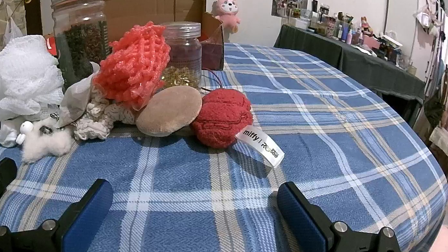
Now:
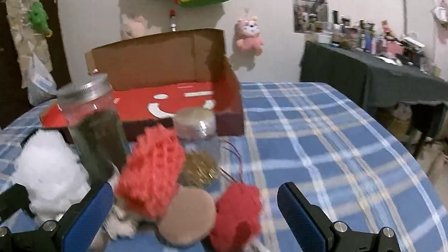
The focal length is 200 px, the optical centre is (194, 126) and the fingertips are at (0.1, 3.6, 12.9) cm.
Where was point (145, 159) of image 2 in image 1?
[132, 44]
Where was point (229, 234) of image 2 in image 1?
[219, 118]
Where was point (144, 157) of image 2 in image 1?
[131, 43]
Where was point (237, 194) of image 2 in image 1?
[223, 91]
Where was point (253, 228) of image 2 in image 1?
[245, 116]
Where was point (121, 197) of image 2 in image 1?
[100, 88]
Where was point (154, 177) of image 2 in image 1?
[140, 58]
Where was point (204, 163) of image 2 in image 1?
[186, 77]
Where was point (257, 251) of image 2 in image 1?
[253, 135]
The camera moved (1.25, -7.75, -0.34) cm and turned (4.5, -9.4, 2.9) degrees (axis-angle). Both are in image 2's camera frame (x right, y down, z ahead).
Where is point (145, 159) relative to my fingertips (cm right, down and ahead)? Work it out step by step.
In image 1: (132, 44)
Lens distortion: too large to triangulate
Depth ≈ 15.5 cm
Right of the camera = (x - centre x) · depth / focal length = (145 - 194) · 15.5 / 200 = -3.8 cm
Down from the camera = (y - centre y) · depth / focal length = (159 - 126) · 15.5 / 200 = 2.6 cm
Offset = (right, down, depth) - fingertips = (-3.8, 2.6, 15.5) - (0.1, 3.6, 12.9) = (-3.9, -1.0, 2.6) cm
Is that point where the fingertips would close? no
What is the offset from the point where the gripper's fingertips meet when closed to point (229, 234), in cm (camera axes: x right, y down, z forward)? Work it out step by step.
In image 1: (219, 118)
Lens distortion: too large to triangulate
Depth ≈ 13.3 cm
Right of the camera ≈ 2.6 cm
Down from the camera ≈ 8.2 cm
Offset = (right, down, depth) - fingertips = (2.6, 8.2, 13.3) - (0.1, 3.6, 12.9) = (2.5, 4.6, 0.4) cm
Is that point where the fingertips would close? no
